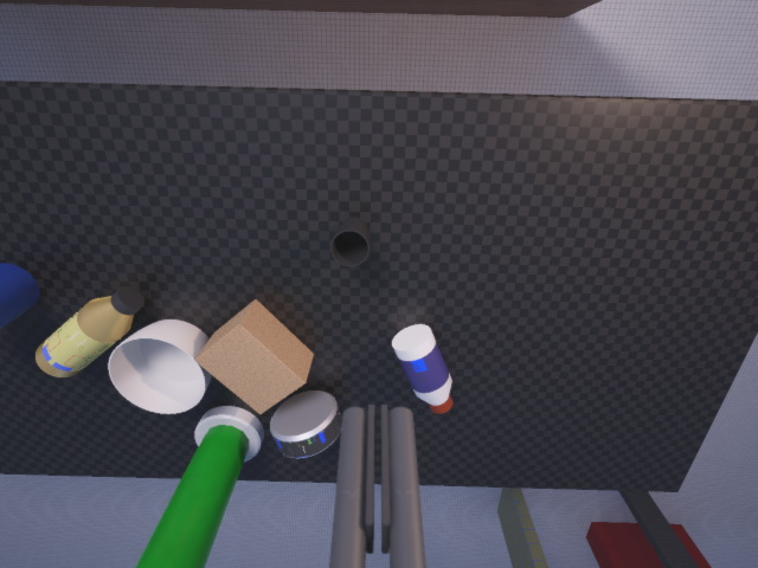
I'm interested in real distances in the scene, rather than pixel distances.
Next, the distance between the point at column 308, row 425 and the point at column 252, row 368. 9.5 centimetres
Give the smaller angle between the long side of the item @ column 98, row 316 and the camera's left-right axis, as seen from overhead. 37 degrees
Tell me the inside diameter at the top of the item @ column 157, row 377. 10.6 centimetres
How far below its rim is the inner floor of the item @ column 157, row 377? 5.0 centimetres
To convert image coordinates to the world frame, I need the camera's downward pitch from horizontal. 65 degrees
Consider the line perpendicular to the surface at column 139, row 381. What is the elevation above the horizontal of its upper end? 8 degrees
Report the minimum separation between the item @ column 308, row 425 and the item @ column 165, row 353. 8.6 centimetres
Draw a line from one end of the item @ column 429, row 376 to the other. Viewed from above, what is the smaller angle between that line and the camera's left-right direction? 68 degrees
